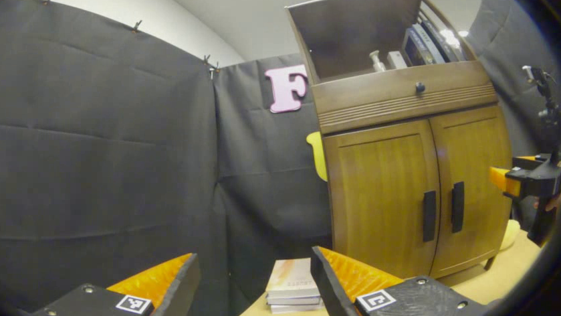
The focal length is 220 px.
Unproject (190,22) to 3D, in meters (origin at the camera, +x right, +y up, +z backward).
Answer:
(-0.980, 1.772, -1.826)

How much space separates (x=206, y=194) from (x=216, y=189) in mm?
85

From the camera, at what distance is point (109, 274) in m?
0.432

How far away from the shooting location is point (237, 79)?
4.277 feet

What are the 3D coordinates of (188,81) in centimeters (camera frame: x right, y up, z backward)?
(-51.9, 49.9, -106.7)

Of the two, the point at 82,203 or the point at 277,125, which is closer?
the point at 82,203

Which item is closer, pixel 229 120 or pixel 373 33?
pixel 373 33

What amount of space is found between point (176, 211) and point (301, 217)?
0.603 meters

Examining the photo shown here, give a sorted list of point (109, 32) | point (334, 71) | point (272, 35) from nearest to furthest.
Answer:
point (109, 32) < point (334, 71) < point (272, 35)

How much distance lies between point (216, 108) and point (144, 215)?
83.9cm

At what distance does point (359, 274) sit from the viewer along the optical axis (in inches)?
4.12

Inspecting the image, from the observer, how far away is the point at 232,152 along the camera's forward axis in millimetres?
1140

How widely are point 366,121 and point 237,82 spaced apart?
1049 mm

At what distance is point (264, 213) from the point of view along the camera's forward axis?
1074mm

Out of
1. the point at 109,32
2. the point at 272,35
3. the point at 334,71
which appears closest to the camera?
the point at 109,32

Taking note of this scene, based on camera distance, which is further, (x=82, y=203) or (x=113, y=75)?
(x=113, y=75)

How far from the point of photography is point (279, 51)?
113.15 inches

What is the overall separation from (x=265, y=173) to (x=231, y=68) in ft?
2.834

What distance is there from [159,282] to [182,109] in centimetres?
104.9

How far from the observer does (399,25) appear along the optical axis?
2.249ft

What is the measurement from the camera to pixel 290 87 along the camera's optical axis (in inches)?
48.78

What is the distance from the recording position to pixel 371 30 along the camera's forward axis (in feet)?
2.485

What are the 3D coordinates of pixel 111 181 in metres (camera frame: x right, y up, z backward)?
(-0.565, -0.099, -0.557)
